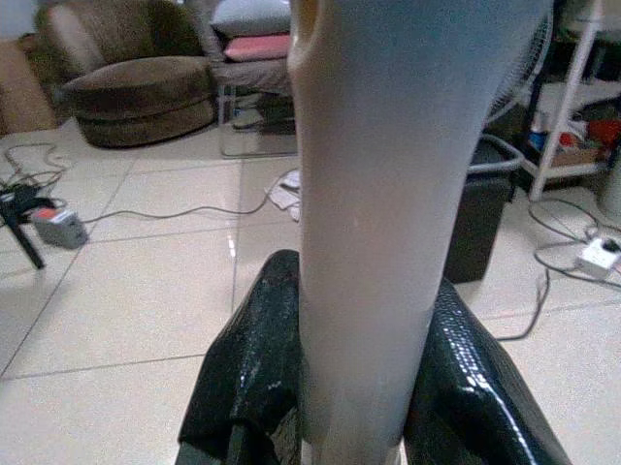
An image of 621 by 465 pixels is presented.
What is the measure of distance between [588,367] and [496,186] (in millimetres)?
424

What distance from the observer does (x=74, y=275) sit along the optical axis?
1.148m

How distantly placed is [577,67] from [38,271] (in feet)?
5.420

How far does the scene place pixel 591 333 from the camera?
2.880 ft

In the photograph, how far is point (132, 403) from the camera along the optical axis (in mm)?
819

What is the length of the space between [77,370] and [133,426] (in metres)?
0.220

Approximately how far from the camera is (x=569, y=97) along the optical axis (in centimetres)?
110.7

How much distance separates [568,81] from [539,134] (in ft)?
0.694

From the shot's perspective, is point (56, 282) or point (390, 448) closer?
point (390, 448)

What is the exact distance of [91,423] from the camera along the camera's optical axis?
792mm

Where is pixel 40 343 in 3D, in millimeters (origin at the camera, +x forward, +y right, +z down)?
(955, -665, 270)

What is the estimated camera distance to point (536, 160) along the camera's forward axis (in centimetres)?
128.4

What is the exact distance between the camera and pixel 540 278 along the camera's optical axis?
1018 mm

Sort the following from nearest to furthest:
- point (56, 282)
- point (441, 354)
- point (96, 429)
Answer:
point (441, 354) → point (96, 429) → point (56, 282)

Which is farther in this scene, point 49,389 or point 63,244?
point 63,244

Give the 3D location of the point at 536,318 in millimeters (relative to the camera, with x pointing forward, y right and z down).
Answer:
(920, 524, 201)

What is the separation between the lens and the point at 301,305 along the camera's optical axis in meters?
0.063
